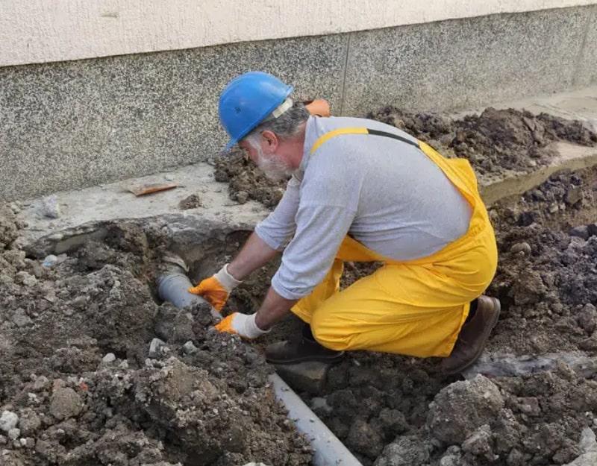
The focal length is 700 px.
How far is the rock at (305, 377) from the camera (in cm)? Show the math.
Opposite edges: (274, 366), (330, 366)
Real span ≈ 28.8 cm
Span in the image = 330 - 274 = 56 px
Depth = focal length × real span / span in the image = 700 × 28.8 / 56 = 360.0 cm
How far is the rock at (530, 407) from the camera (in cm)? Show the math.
Opposite edges: (518, 406), (539, 406)
Real span ≈ 9.2 cm
Span in the image = 539 - 518 = 21 px
Depth = focal length × real span / span in the image = 700 × 9.2 / 21 = 306.7 cm
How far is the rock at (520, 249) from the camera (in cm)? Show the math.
Opposite edges: (510, 248), (531, 249)
Real span ≈ 12.5 cm
Span in the image = √((531 - 510)² + (249 - 248)²) = 21 px
Depth = focal length × real span / span in the image = 700 × 12.5 / 21 = 416.7 cm
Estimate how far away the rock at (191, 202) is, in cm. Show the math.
Opposite edges: (178, 205), (201, 201)
Real span ≈ 13.9 cm
Span in the image = √((201 - 178)² + (205 - 201)²) = 23 px
Depth = focal length × real span / span in the image = 700 × 13.9 / 23 = 423.0 cm
